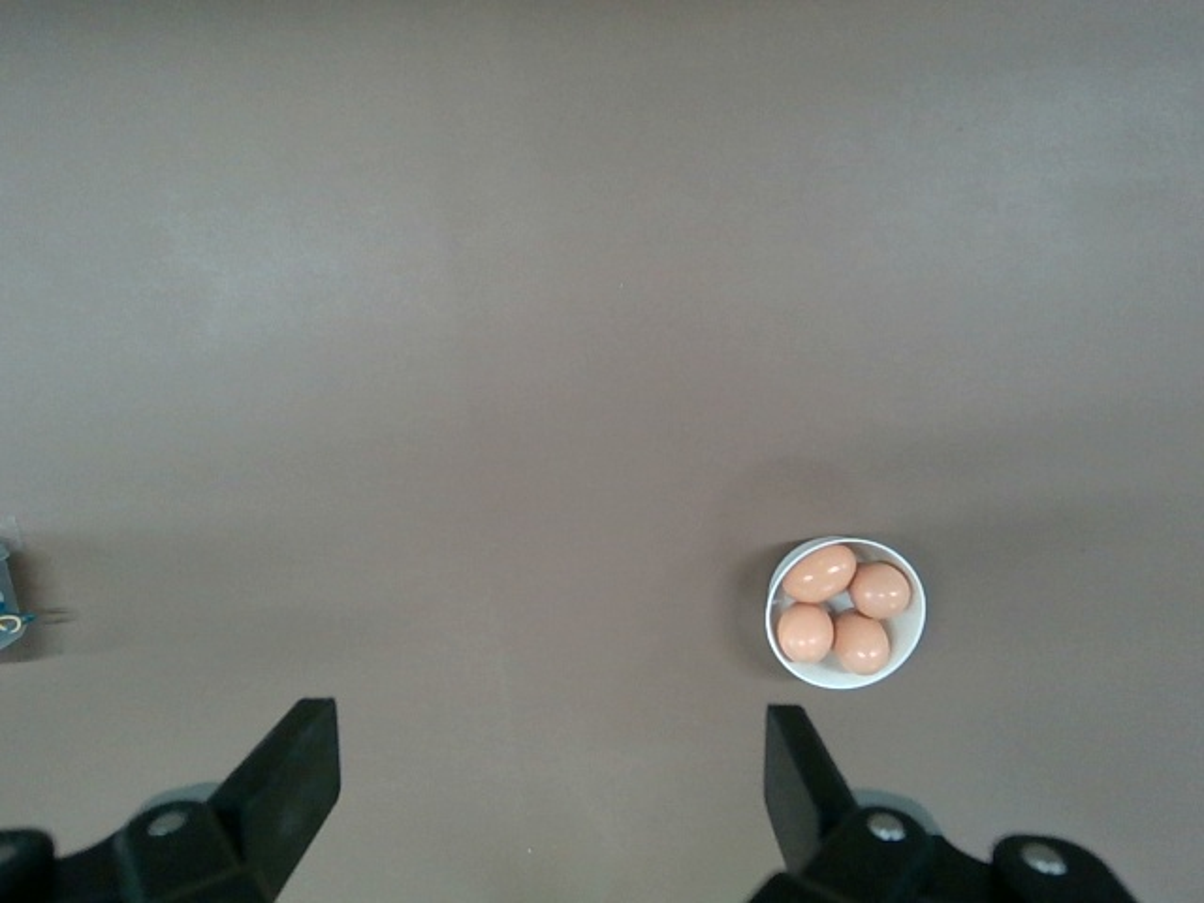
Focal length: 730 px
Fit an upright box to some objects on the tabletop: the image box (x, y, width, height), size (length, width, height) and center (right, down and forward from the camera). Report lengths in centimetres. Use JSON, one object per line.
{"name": "white bowl", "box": [766, 536, 160, 153], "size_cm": [11.1, 10.8, 4.8], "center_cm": [18.6, 12.0, 56.1]}

